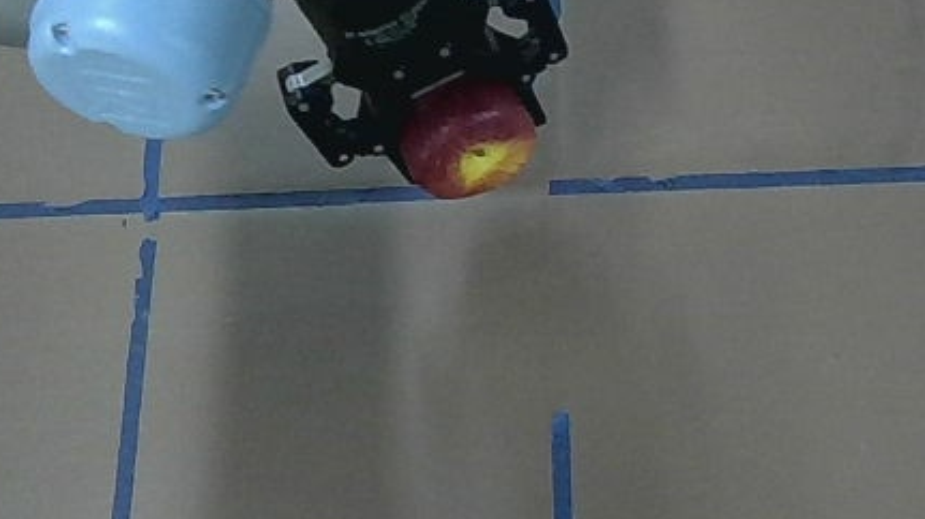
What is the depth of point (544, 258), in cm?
86.7
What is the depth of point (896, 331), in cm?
83.7
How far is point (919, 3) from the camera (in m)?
0.924
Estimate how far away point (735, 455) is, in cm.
81.1
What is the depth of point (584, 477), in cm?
81.1
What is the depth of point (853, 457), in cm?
80.7
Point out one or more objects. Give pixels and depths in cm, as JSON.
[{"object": "red yellow apple", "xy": [468, 138], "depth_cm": 77.3}]
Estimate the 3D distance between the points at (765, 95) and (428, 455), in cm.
29.5
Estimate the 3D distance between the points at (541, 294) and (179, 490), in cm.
22.8
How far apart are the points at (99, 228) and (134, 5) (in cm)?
41.6
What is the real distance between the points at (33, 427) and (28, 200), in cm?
14.4
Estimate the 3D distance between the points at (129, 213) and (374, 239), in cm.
15.0
